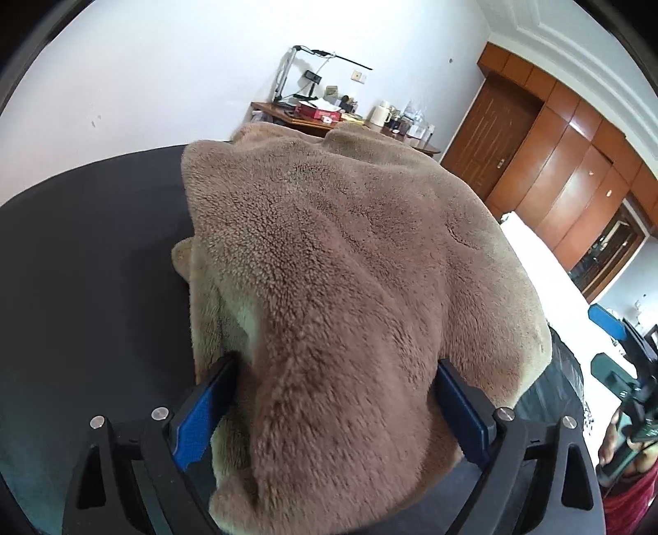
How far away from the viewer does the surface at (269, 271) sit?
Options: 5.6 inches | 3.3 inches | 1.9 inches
3.3 inches
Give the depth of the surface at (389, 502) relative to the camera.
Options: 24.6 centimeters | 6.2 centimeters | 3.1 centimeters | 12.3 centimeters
6.2 centimeters
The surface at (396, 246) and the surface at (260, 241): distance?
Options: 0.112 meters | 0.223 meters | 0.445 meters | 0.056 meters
0.056 meters
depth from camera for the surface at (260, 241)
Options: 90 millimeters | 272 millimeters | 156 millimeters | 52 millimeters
90 millimeters
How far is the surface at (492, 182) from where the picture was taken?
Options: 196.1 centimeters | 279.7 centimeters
279.7 centimeters
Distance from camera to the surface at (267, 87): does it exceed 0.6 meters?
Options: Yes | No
Yes
